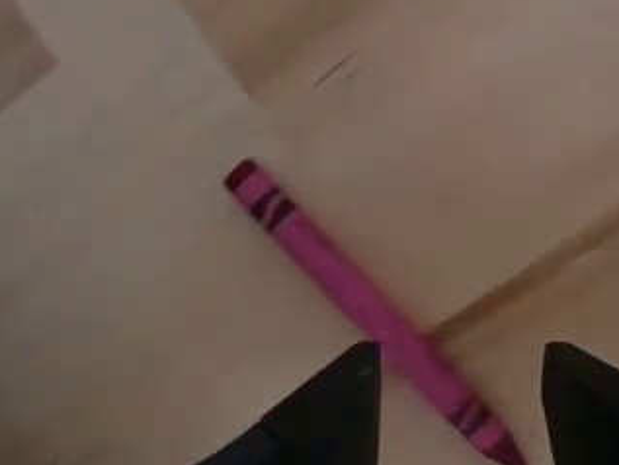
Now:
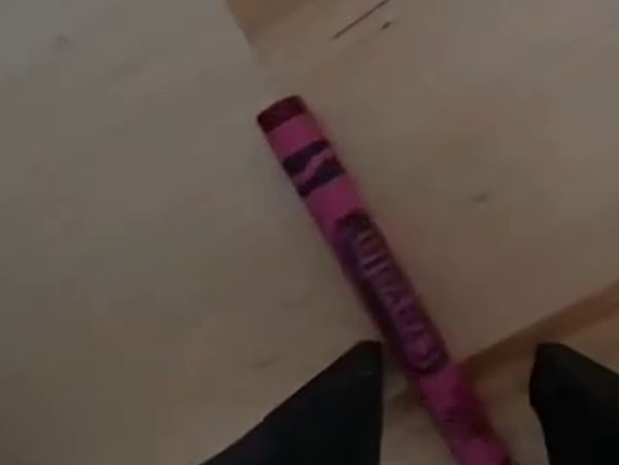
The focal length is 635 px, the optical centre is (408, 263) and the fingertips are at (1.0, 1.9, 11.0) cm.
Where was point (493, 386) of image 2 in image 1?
[457, 347]
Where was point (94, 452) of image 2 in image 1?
[142, 431]
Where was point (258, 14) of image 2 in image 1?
[255, 76]
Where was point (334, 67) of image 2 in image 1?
[315, 109]
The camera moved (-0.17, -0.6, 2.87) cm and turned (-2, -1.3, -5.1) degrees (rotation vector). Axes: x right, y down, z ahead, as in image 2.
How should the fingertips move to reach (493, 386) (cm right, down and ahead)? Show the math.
Same point in image 1: (457, 347)
Lens distortion: small
Corrected for the turn = (457, 347) rotated by (2, 1.3, 5.1) degrees = (465, 329)
Parallax in y = 329 - 386 = -57 px
Pixels from centre = 329 - 263 = 66 px
Depth = (focal length * move down - pixels from centre * move ahead) / parallax = (635 * (-0.6) - 66 * 2.87) / (-57) = (-381 - 189.42) / (-57) = -570.42 / (-57) = 10.0 cm
Right of the camera = (x - centre x) * depth / focal length = (493 - 408) * 10.0 / 635 = 1.3 cm
Down from the camera = (y - centre y) * depth / focal length = (386 - 263) * 10.0 / 635 = 1.9 cm
Offset = (right, down, depth) - fingertips = (1.3, 1.9, 10.0) - (1.0, 1.9, 11.0) = (0.3, 0.0, -1.0) cm
If I closed now, would that point be between the fingertips? yes
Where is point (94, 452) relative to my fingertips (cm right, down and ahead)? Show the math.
Same point in image 1: (142, 431)
Lens distortion: small
Corrected for the turn = (142, 431) rotated by (2, 1.3, 5.1) degrees = (148, 383)
Parallax in y = 383 - 452 = -69 px
Pixels from centre = 383 - 263 = 120 px
Depth = (focal length * move down - pixels from centre * move ahead) / parallax = (635 * (-0.6) - 120 * 2.87) / (-69) = (-381 - 344.4) / (-69) = -725.4 / (-69) = 10.5 cm
Right of the camera = (x - centre x) * depth / focal length = (94 - 408) * 10.5 / 635 = -5.2 cm
Down from the camera = (y - centre y) * depth / focal length = (452 - 263) * 10.5 / 635 = 3.1 cm
Offset = (right, down, depth) - fingertips = (-5.2, 3.1, 10.5) - (1.0, 1.9, 11.0) = (-6.2, 1.2, -0.5) cm
If I closed now, would that point be between the fingertips? no
